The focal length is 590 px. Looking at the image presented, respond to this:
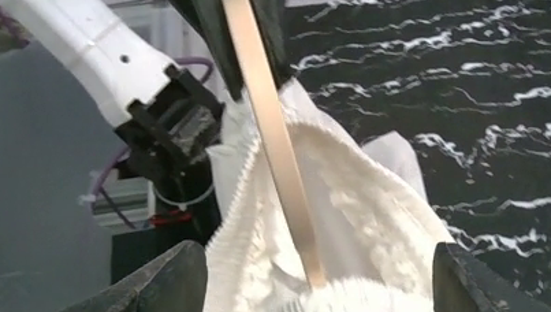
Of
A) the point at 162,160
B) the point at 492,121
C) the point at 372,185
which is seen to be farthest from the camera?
the point at 492,121

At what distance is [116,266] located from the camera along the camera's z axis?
23.19 inches

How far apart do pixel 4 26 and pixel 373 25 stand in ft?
1.538

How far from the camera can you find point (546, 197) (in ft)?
1.889

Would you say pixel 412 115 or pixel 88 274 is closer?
pixel 88 274

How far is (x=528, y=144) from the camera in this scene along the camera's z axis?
2.023 ft

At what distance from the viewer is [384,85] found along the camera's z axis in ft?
2.263

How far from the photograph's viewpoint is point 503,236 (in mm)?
557

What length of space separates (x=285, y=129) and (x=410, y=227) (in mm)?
157

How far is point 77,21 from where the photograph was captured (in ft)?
1.610

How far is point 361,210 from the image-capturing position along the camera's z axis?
0.296m

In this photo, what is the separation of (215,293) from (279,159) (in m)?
0.173

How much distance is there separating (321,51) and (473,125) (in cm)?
21.0

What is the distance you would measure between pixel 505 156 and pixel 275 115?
0.525m

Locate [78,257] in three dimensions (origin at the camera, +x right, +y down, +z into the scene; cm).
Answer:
(-19.0, 10.1, 60.3)

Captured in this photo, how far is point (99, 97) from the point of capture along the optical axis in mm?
512

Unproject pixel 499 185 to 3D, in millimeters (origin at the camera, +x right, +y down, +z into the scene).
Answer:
(233, 30, 591)

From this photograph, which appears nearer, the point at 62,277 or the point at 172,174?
the point at 172,174

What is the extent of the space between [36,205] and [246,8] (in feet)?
1.795

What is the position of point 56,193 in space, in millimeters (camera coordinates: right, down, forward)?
(-227, 40, 655)

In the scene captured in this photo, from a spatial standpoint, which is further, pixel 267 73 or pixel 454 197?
pixel 454 197

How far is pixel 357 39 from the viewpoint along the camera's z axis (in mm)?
743

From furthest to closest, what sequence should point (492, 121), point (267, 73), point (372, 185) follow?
point (492, 121), point (372, 185), point (267, 73)
